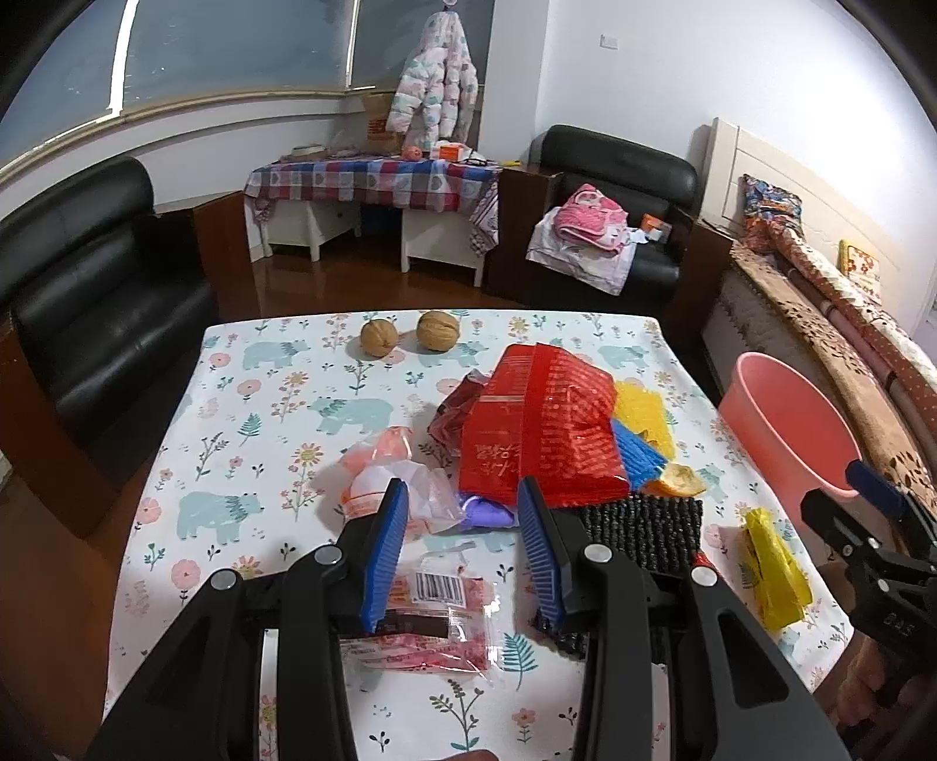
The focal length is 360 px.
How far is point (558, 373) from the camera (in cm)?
18.7
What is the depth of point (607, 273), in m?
1.167
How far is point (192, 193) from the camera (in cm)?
109.1
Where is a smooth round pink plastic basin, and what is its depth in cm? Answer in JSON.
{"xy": [776, 410], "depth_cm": 36.3}
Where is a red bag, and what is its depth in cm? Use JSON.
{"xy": [541, 415], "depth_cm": 18.1}
